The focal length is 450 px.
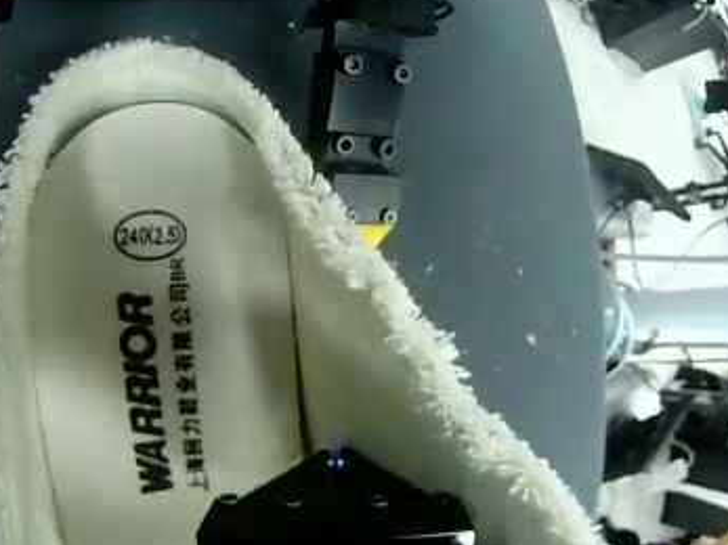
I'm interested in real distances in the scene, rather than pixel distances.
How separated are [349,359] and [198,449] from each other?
1.85 inches

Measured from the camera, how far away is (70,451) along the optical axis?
83 millimetres

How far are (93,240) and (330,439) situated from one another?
0.252 feet

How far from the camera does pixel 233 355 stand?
4.18 inches

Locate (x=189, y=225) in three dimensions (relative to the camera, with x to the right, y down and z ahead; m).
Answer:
(-0.042, -0.012, 0.101)

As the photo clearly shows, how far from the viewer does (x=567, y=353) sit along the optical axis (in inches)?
7.99

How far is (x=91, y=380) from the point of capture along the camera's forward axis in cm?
8.9

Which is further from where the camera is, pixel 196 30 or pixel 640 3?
pixel 640 3

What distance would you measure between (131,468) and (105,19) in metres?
0.143

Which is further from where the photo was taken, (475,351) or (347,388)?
(475,351)

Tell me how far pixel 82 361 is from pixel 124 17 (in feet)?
0.381

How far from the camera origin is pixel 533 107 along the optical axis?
0.211 metres

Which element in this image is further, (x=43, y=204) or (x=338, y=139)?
(x=338, y=139)

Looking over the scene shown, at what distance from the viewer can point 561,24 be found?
4.985 ft

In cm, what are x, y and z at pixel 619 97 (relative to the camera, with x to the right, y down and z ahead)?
(117.5, -81.0, 167.1)

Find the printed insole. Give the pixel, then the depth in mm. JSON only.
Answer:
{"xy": [154, 393], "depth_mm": 97}

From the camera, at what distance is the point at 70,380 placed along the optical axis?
0.086 meters

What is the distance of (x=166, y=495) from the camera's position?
94 mm
